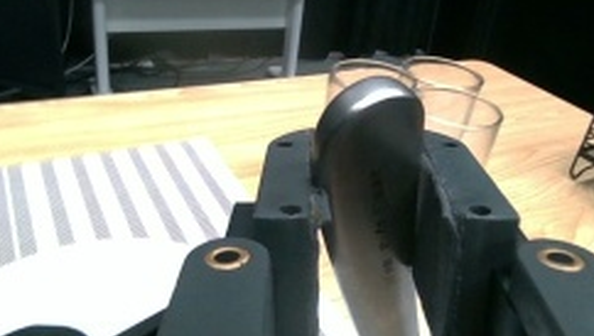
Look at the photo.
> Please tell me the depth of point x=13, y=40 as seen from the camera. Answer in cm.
157.8
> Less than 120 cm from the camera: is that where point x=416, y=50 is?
No
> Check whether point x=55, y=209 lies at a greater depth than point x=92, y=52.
No
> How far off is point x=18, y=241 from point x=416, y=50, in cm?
258.9
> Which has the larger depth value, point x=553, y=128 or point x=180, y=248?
point x=553, y=128
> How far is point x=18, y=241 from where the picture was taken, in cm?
35.0
